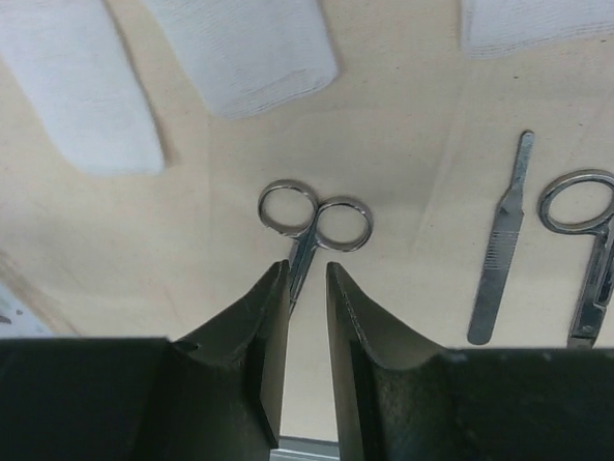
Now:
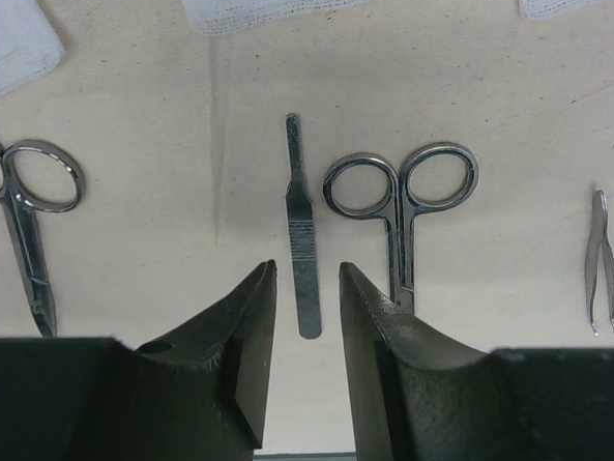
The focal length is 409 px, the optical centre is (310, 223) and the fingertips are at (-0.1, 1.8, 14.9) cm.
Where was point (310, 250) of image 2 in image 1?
[505, 260]
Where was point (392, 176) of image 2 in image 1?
out of view
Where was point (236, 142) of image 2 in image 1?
[465, 155]
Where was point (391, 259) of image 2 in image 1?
[593, 275]
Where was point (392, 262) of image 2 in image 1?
[594, 278]
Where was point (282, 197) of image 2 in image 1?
[493, 208]
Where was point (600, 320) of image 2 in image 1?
out of view
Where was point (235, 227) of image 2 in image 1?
[438, 234]
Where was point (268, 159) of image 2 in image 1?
[492, 171]
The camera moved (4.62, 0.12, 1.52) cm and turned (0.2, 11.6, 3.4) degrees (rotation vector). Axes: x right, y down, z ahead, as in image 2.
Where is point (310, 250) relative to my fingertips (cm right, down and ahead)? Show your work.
Match in image 1: (505, 260)
Lens distortion: small
Corrected for the turn = (505, 260) rotated by (-0.2, -11.6, -3.4) degrees = (413, 250)
Parallax in x = 413 - 310 = 103 px
Pixels from centre = 413 - 310 = 103 px
Depth = (focal length * move right - pixels from centre * move ahead) / parallax = (409 * 4.62 - 103 * 1.52) / 103 = (1889.58 - 156.56) / 103 = 1733.02 / 103 = 16.8 cm
Right of the camera = (x - centre x) * depth / focal length = (310 - 310) * 16.8 / 409 = 0.0 cm
Down from the camera = (y - centre y) * depth / focal length = (250 - 223) * 16.8 / 409 = 1.1 cm
From the fingertips = (right, down, depth) - fingertips = (0.0, 1.1, 16.8) - (-0.1, 1.8, 14.9) = (0.1, -0.7, 1.9) cm
Would the fingertips close on that exact spot? no
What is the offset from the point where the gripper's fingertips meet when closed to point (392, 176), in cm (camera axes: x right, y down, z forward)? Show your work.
Match in image 1: out of view, so can't triangulate
Depth ~ 13.8 cm
Right of the camera = (x - centre x) * depth / focal length = (392 - 310) * 13.8 / 409 = 2.8 cm
Down from the camera = (y - centre y) * depth / focal length = (176 - 223) * 13.8 / 409 = -1.6 cm
From the fingertips = (right, down, depth) - fingertips = (2.8, -1.6, 13.8) - (-0.1, 1.8, 14.9) = (2.9, -3.4, -1.1) cm
Would the fingertips close on that exact spot? no
